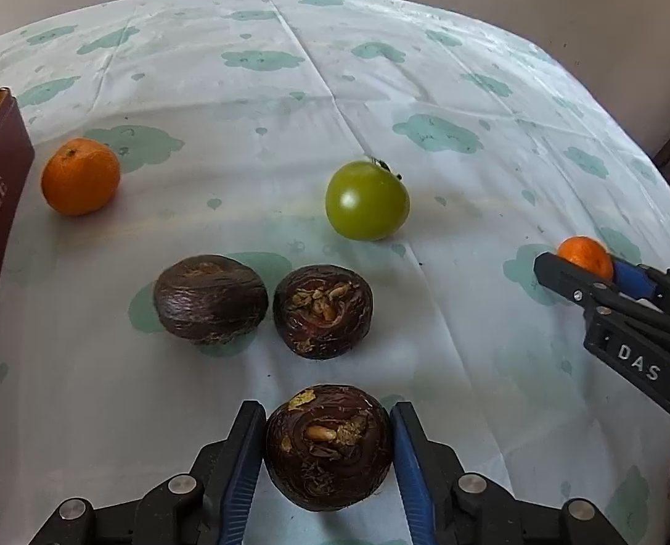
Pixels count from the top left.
Taking depth into account, the green tomato seen at [367, 200] and the bench seen at [453, 80] are 0.253 meters apart.
Measured point to point, the spot at pixel [413, 163] and the dark brown fruit seen at [326, 446] are 0.180 meters apart.
The camera sees the dark brown fruit seen at [326, 446] at a depth of 0.095 meters.
The additional distance from the camera to the green tomato seen at [367, 200], beyond the spot at pixel [109, 332], is 0.029 meters.
The distance from the camera to the bench seen at [453, 80] is 0.326 meters.
The image puts the spot at pixel [73, 107] at a depth of 0.207 meters.
The 3D distance between the spot at pixel [73, 107] and the spot at pixel [159, 379] comes to 0.219 meters.
From where the picture was taken, the spot at pixel [159, 379] is about 0.125 meters away.
